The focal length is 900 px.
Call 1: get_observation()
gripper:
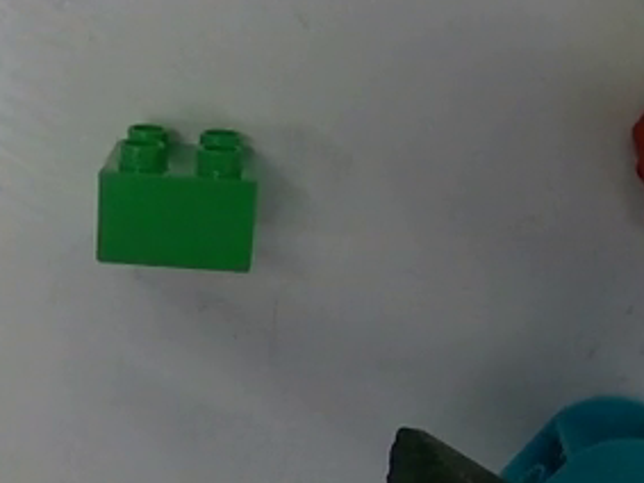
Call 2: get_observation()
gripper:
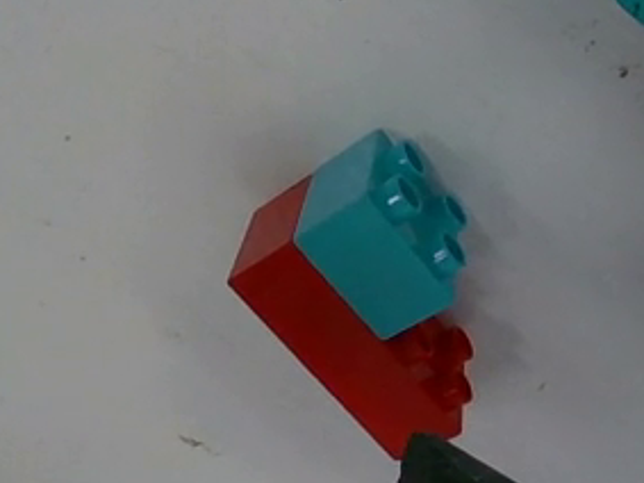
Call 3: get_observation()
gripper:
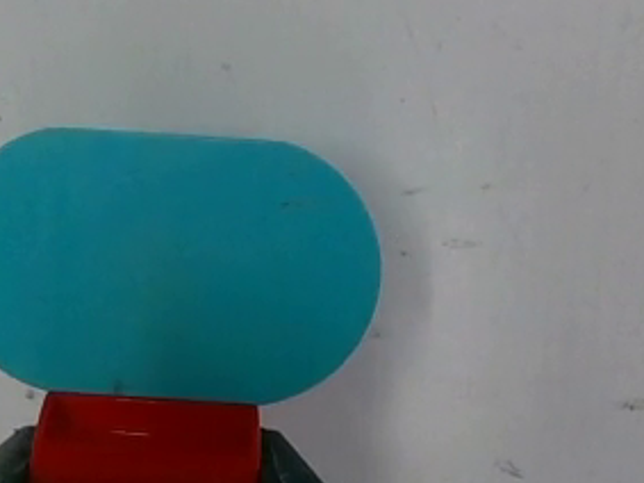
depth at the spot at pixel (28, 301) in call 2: 25.0 cm
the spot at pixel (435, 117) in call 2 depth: 20.6 cm
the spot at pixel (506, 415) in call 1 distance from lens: 23.5 cm
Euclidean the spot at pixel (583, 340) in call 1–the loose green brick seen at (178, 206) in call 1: 11.0 cm
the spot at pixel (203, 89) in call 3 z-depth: 15.7 cm
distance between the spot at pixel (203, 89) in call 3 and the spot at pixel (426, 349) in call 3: 6.5 cm
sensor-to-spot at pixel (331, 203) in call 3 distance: 12.9 cm
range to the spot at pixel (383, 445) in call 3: 18.3 cm
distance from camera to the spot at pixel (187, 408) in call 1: 22.5 cm
